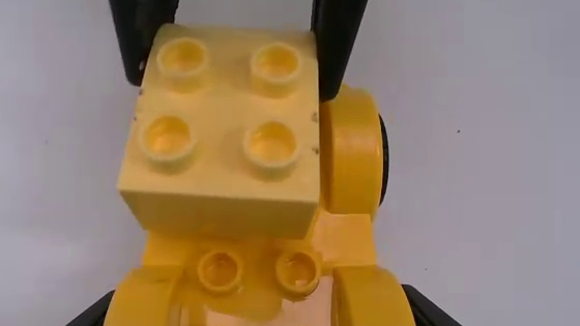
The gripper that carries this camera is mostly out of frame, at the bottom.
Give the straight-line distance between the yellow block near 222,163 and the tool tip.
4.4 centimetres

